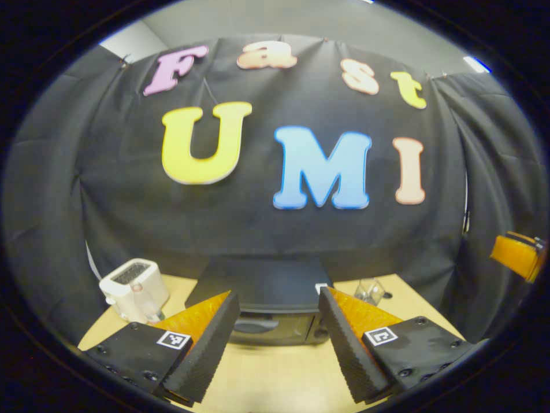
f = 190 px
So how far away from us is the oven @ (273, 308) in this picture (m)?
0.309m
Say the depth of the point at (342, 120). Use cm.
63.0cm
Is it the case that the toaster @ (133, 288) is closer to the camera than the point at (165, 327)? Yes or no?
no
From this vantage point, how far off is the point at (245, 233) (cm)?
66.3cm
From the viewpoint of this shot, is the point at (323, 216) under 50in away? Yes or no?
yes
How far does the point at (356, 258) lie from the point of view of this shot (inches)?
27.6in
